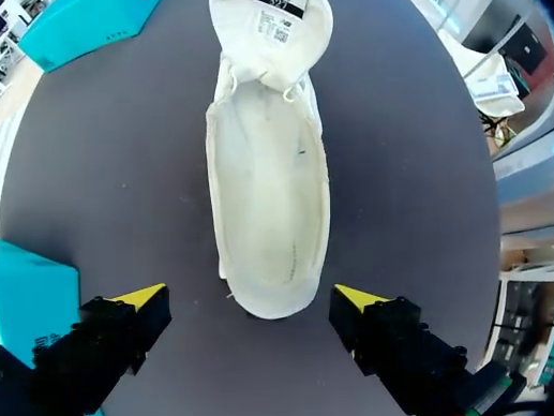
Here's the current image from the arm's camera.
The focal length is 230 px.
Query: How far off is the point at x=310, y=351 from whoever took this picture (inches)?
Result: 8.1 inches
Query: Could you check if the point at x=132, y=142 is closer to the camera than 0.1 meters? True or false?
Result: false
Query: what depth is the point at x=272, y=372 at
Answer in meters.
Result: 0.200 meters
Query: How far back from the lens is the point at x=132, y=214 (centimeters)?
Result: 21.7 centimeters
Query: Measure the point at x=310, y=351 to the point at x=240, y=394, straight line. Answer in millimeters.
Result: 96 millimeters
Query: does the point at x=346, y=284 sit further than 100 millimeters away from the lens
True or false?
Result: true
